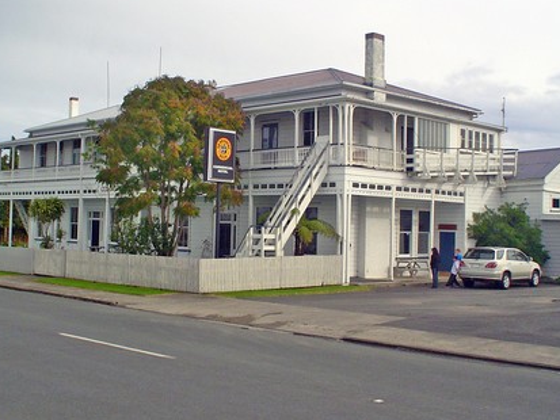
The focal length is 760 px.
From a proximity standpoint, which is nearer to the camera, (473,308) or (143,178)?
(473,308)

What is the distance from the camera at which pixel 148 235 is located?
94.2 feet

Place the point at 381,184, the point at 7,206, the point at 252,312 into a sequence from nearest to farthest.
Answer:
the point at 252,312 → the point at 381,184 → the point at 7,206

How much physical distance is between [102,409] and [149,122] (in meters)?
19.2

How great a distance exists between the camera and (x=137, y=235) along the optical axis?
29.0 meters

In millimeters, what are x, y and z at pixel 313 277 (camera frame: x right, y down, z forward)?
(1203, 2393, 27443)

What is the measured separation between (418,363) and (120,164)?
1849 centimetres

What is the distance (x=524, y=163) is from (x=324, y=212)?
13325mm

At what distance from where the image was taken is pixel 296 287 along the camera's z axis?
26653 millimetres

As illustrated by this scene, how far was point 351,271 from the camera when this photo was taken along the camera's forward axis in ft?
105

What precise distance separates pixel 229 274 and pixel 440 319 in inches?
311

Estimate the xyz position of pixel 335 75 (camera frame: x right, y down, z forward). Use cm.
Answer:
(254, -619, 3496)

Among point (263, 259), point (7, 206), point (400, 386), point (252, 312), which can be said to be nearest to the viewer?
point (400, 386)

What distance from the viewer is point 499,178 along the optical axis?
117 feet

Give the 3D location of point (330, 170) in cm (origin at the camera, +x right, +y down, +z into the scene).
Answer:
(193, -155, 2958)

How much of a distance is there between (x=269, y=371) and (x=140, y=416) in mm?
3391

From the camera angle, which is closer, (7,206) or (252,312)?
(252,312)

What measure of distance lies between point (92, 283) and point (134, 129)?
18.7ft

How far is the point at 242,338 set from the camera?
15.3 meters

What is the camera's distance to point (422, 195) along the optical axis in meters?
32.5

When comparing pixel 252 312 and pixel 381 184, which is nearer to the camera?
pixel 252 312

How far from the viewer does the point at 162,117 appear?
27251 mm

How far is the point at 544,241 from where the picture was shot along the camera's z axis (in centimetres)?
3522
